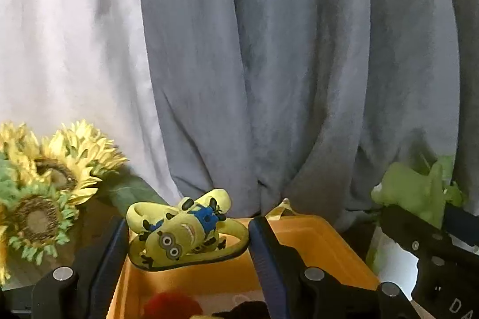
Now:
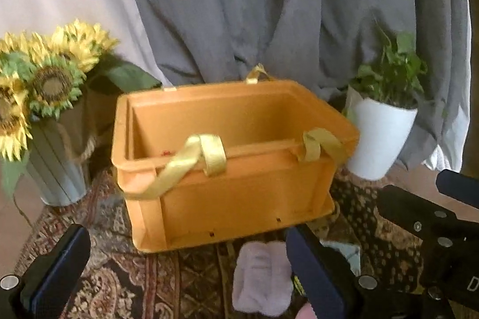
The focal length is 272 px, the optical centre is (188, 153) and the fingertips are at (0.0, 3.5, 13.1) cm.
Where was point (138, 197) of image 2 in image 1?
out of view
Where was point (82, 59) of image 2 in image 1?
[79, 183]
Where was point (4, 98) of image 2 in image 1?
out of view
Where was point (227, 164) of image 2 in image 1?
out of view
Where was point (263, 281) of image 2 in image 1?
out of view
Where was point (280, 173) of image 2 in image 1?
out of view
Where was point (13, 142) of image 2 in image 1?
out of view
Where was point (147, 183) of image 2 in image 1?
out of view
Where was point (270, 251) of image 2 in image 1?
out of view
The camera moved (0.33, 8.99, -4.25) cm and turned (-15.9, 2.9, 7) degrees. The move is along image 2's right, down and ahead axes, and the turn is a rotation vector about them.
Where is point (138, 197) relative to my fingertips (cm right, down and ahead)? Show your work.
In image 1: out of view, so can't triangulate
Depth by eye ≈ 28.1 cm
Right of the camera ≈ -5.3 cm
Down from the camera ≈ 4.7 cm
From the fingertips = (right, down, depth) − fingertips = (-5.3, 4.7, 28.1) − (0.0, 3.5, 13.1) = (-5.3, 1.2, 15.0) cm
Between the fingers? no
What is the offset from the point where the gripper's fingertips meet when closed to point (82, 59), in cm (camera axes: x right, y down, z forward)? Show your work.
In image 1: (79, 183)
Lens distortion: too large to triangulate
Depth by eye ≈ 30.6 cm
Right of the camera ≈ -13.2 cm
Down from the camera ≈ -11.7 cm
From the fingertips = (right, down, depth) − fingertips = (-13.2, -11.7, 30.6) − (0.0, 3.5, 13.1) = (-13.2, -15.2, 17.5) cm
Between the fingers? no
